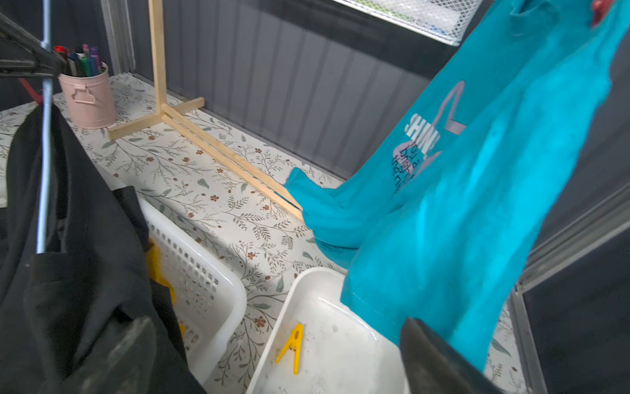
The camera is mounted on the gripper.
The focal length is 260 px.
What's the camera's distance to the surface at <119, 122>?

About 567 mm from the camera.

the surface at <213, 97> vs the surface at <373, 305>, which is further away

I think the surface at <213, 97>.

Tell me how far into the scene the surface at <6, 266> sits, measured from the camera.

Roughly 212 mm.

The surface at <534, 122>: less than 70 mm from camera? (Y/N)

N

Which has the larger distance to the camera, the surface at <409, 314> or the surface at <226, 184>?

The surface at <226, 184> is the farther one.

How far does the surface at <373, 305> sit from the surface at <213, 97>?

That's roughly 714 mm.

